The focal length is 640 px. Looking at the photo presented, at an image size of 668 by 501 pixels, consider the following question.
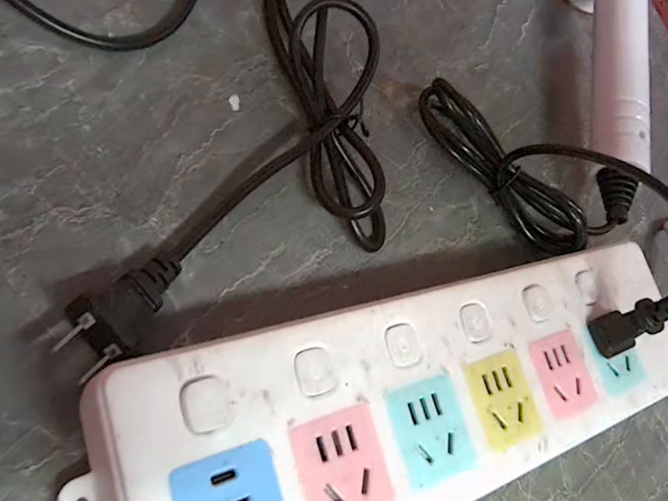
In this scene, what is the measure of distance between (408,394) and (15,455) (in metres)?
0.134

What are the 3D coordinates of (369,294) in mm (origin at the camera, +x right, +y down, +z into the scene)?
(16, 18, 291)

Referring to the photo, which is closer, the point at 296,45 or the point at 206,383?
the point at 206,383

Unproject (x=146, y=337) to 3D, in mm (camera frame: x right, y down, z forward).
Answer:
(-66, 28, 229)

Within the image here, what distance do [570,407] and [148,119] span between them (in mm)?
216

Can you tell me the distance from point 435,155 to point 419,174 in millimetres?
19

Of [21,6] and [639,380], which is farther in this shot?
[639,380]

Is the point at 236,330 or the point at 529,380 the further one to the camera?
the point at 529,380

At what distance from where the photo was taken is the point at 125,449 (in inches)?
7.36

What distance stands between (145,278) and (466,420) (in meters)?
0.133

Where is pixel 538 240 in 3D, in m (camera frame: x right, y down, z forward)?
(0.112, -0.006, 0.350)

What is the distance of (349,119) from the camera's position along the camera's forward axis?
0.293 metres

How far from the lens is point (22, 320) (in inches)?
8.38

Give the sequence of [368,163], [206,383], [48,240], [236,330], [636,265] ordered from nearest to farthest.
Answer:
[206,383], [48,240], [236,330], [368,163], [636,265]

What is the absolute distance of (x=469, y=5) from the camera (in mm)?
410

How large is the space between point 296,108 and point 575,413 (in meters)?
0.183

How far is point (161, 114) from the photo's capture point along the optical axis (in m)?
0.266

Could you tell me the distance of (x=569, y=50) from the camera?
45.7 centimetres

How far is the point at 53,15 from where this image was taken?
0.838 ft

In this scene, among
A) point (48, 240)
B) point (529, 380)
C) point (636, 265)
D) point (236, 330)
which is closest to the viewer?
point (48, 240)

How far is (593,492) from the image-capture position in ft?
1.046

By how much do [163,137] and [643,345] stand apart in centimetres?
25.5

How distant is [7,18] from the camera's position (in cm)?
24.4
